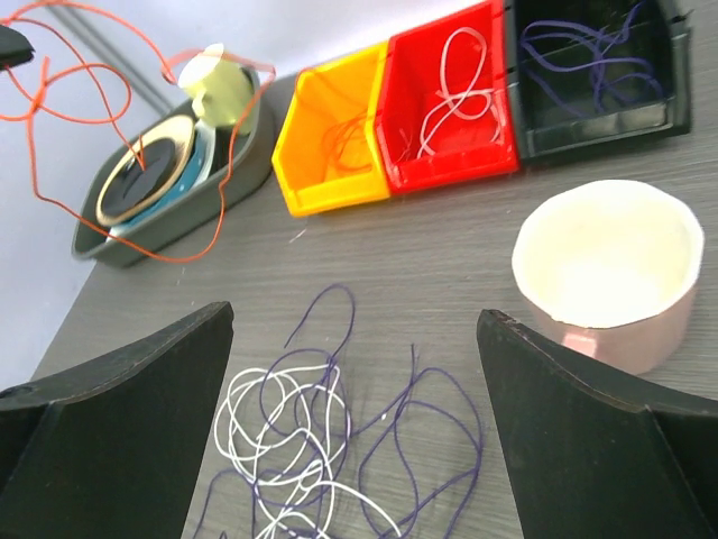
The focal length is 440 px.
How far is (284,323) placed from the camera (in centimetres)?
44.6

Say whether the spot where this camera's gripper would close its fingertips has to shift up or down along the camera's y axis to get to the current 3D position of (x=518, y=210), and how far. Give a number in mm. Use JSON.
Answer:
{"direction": "up", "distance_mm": 69}

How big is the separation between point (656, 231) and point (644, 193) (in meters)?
0.02

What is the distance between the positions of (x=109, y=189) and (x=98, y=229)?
0.08 meters

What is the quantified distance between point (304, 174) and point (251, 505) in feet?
1.09

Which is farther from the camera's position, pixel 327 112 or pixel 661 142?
pixel 327 112

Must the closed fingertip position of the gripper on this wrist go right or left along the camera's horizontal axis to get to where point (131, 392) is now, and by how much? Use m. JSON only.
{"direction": "left", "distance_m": 0.042}

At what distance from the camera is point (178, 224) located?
0.60 m

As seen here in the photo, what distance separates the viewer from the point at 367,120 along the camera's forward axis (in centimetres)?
41.8

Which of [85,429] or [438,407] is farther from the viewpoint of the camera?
[438,407]

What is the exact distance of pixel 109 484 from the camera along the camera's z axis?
3.10 inches

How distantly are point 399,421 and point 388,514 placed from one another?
0.210ft

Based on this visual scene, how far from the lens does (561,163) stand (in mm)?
377

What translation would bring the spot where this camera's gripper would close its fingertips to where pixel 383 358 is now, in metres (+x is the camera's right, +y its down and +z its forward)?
(0.022, 0.058, 0.222)

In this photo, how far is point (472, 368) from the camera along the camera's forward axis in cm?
33.0

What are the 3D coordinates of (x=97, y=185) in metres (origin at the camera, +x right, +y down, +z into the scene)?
(-0.440, -0.138, 0.726)

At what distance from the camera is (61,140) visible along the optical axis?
0.74 m

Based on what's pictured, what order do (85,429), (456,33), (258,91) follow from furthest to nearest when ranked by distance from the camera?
(258,91)
(456,33)
(85,429)

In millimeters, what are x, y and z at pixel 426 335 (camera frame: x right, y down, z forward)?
(55, 55, 363)

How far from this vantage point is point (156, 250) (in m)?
0.64

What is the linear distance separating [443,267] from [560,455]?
30.3 cm

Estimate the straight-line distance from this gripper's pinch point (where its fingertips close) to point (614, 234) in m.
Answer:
0.17

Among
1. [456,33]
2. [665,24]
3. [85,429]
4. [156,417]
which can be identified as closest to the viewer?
[85,429]

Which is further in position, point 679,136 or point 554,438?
point 679,136

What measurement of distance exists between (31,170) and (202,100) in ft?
1.13

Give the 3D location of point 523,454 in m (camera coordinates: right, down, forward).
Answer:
(0.040, 0.046, 0.109)

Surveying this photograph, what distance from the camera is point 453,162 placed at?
0.39 m
